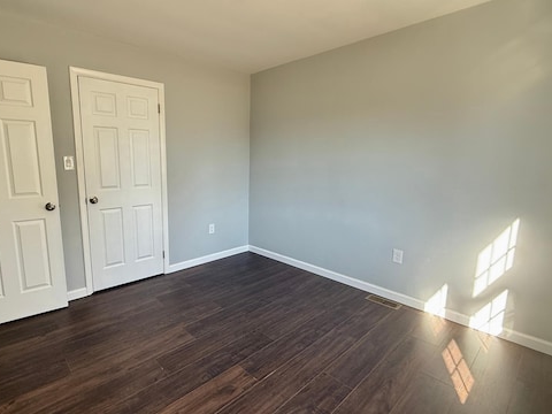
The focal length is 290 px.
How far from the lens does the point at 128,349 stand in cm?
197

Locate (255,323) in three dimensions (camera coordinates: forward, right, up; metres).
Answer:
(2.41, -0.19, -0.97)

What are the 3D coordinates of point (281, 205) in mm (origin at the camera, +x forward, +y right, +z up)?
(3806, 36, 22)

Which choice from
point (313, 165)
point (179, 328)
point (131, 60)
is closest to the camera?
point (179, 328)

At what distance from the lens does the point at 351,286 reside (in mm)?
3229

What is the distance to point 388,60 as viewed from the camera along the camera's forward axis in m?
2.78

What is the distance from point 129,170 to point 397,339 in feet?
9.29

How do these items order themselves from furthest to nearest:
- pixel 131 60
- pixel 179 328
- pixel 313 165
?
pixel 313 165 → pixel 131 60 → pixel 179 328

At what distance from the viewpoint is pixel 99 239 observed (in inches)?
106

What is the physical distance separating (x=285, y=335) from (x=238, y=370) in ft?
1.75

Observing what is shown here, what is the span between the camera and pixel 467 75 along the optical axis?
2.42m

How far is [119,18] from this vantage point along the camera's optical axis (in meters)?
2.20

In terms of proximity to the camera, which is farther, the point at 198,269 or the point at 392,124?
the point at 198,269

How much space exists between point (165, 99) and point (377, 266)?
9.27ft

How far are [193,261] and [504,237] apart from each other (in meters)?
3.01

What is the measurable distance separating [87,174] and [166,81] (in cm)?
130

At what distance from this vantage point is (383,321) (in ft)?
8.54

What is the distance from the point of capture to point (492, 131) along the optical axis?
93.2 inches

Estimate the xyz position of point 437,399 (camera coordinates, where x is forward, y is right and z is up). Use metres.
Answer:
(1.80, 0.91, -1.10)

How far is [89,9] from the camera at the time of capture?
2.04m

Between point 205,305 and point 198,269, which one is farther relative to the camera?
point 198,269

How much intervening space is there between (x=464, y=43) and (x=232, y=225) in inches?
118

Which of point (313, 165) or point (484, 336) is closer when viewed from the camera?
point (484, 336)
